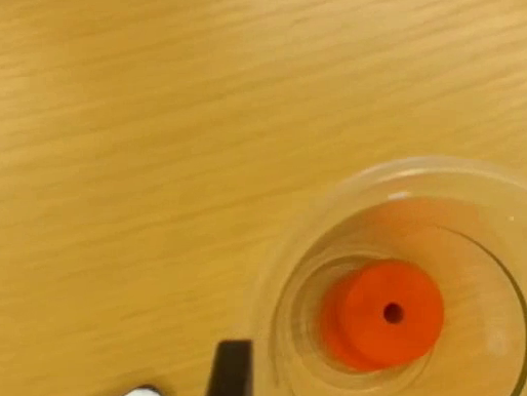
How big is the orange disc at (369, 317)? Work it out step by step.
Physical span ~ 4.5 cm
Edge pixels: (320, 330), (442, 299)
Apparent span = sqrt((442 - 320)**2 + (330 - 299)**2) = 126 px
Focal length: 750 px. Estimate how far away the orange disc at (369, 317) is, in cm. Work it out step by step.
Distance from the camera = focal length * physical span / apparent span = 750 * 4.5 / 126 = 26.8 cm
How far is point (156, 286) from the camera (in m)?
0.271
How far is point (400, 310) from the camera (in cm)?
26.2
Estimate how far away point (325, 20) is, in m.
0.275
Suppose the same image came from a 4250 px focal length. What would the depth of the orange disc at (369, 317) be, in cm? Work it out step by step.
Distance from the camera = focal length * physical span / apparent span = 4250 * 4.5 / 126 = 151.8 cm
